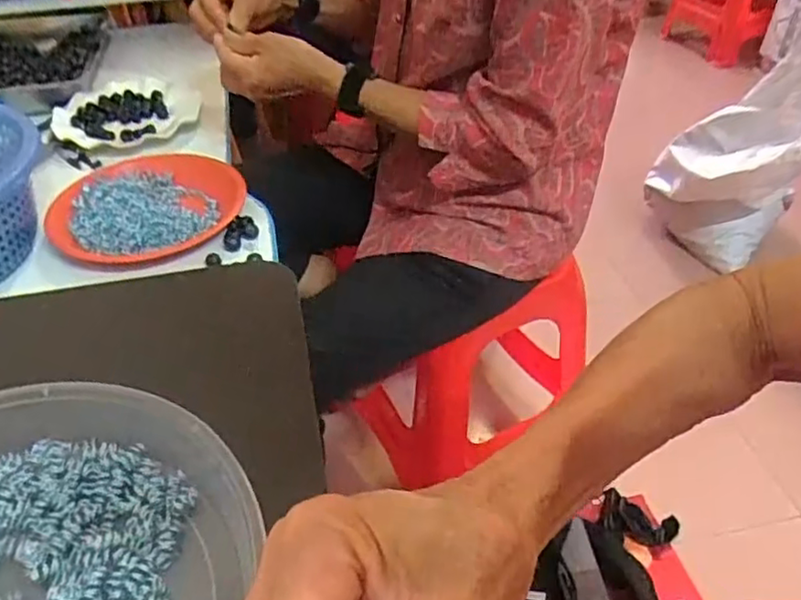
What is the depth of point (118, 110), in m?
0.843
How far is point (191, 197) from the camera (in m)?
0.664
